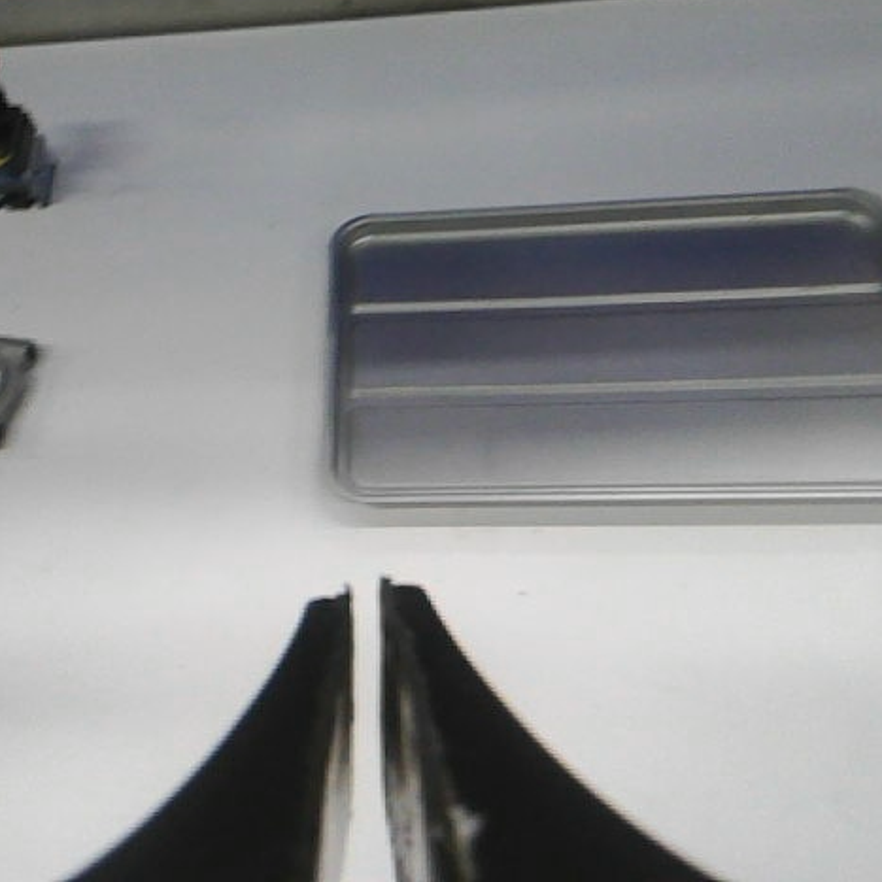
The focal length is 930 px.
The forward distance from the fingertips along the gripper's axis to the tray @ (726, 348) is 26.0 centimeters.
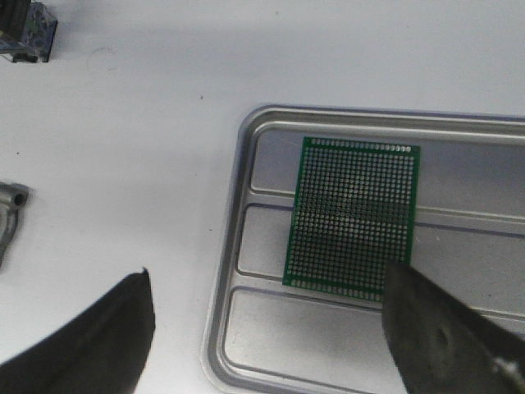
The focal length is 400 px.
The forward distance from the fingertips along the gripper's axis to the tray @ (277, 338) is 6.5 centimeters.
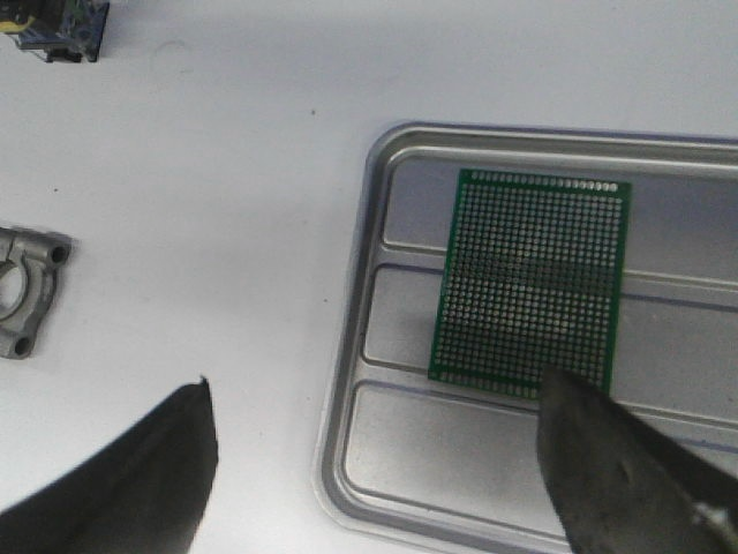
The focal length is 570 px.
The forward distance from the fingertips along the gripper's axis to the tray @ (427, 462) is 6.4 centimeters.
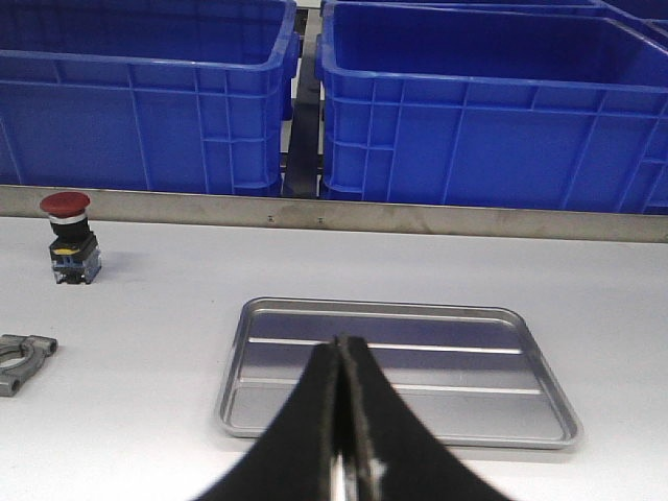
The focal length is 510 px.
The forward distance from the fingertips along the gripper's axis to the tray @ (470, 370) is 23.2 centimeters.
